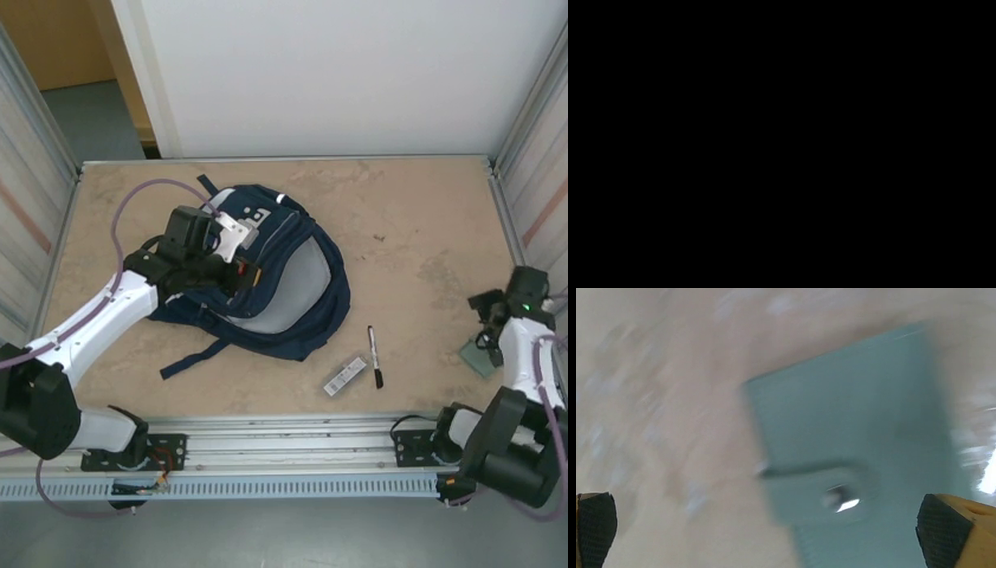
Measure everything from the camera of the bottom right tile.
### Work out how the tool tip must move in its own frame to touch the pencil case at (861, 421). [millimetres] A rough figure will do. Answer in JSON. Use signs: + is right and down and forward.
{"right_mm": 37, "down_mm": -8, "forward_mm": 41}

